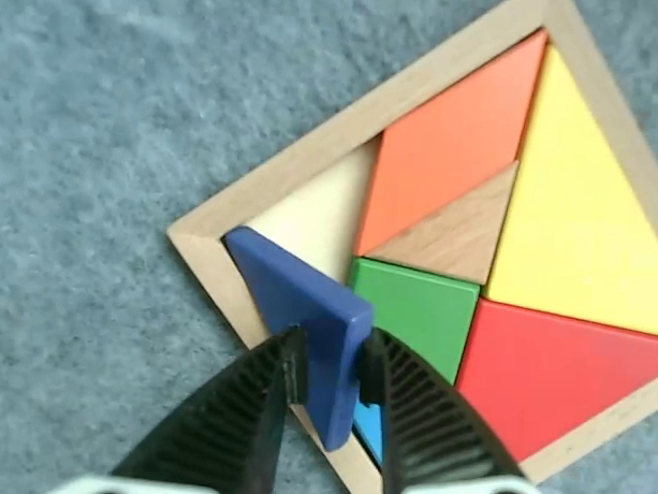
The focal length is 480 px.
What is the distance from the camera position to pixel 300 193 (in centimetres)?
13.1

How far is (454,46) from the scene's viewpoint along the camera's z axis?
0.123 metres

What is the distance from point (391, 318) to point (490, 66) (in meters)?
0.071

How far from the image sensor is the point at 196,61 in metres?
0.130

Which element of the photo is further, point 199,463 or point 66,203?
point 66,203

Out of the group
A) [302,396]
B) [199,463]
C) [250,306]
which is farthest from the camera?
[250,306]

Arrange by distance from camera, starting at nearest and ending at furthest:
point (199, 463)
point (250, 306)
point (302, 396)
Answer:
point (199, 463) < point (302, 396) < point (250, 306)

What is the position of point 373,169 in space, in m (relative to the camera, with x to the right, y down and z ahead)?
(0.012, -0.021, 0.132)

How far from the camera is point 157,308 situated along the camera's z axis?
13.9 centimetres

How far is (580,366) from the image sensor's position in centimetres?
13.5

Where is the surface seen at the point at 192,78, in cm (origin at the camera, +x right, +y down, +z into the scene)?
(-3.6, -4.5, 13.1)

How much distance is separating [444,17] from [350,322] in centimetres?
8.6

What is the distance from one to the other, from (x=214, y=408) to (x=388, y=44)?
0.331ft

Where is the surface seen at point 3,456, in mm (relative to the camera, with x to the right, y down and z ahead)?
(-94, 61, 143)

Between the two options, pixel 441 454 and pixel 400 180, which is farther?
pixel 400 180

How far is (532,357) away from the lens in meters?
0.134

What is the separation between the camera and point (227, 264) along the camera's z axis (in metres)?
0.130

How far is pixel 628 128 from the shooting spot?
127 mm

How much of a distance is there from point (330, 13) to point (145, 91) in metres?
0.053

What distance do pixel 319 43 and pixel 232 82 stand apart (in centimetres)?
2.5

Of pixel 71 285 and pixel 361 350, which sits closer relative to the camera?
pixel 361 350

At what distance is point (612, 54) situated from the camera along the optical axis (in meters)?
0.133

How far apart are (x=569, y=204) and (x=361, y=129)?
0.195ft
